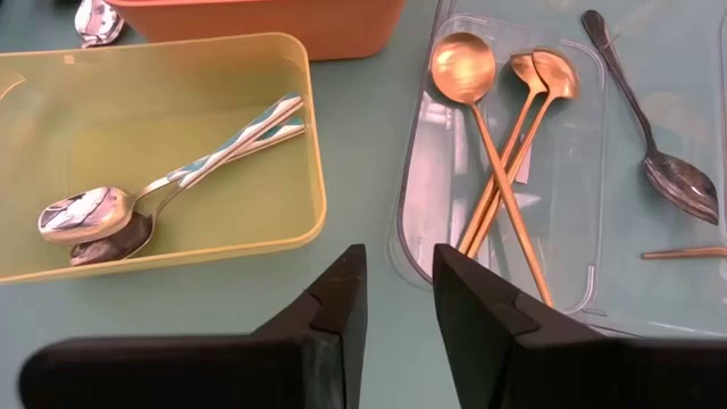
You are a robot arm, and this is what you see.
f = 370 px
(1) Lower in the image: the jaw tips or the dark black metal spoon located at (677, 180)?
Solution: The jaw tips.
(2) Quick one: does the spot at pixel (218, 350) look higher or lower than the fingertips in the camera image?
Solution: Lower.
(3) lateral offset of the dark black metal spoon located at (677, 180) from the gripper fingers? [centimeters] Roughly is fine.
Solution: 22 centimeters to the right.
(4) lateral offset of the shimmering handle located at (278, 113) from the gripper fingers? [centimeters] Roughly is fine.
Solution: 7 centimeters to the left.
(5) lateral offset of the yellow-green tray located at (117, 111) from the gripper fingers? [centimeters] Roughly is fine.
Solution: 18 centimeters to the left.
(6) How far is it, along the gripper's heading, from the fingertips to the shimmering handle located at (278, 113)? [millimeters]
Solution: About 157 millimeters.
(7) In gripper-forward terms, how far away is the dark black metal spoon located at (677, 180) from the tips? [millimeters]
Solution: About 162 millimeters.
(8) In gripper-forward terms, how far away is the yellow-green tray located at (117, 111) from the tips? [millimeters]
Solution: About 162 millimeters.
